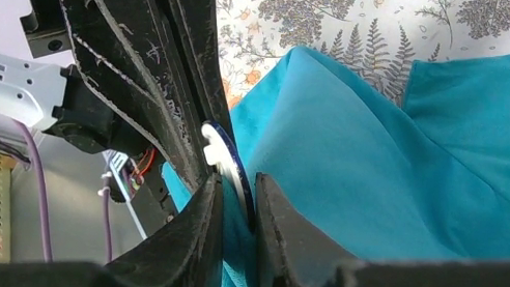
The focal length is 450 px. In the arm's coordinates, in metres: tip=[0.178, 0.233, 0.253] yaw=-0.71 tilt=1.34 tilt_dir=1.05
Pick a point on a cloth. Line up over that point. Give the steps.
Cloth: pixel (476, 175)
Going straight down, the gripper lands at: (462, 250)
Gap right in the picture: about 0.020 m
Gap up in the picture: about 0.052 m
Picture right, in the arm's axes = (cos(yaw), sin(yaw)) = (cos(-0.71), sin(-0.71)) = (0.758, -0.652)
Picture up, in the arm's axes = (-sin(yaw), cos(yaw)) = (0.652, 0.758)
Move = gap right * picture right + gap up * picture up = 0.020 * (0.758, -0.652) + 0.052 * (0.652, 0.758) = (0.049, 0.026) m
New position = tip + move = (0.178, 0.233) + (0.049, 0.026) = (0.227, 0.259) m
Distance to move = sqrt(0.049^2 + 0.026^2) = 0.055 m
Lined up before moving (within 0.02 m)? 0.055 >= 0.02, so no
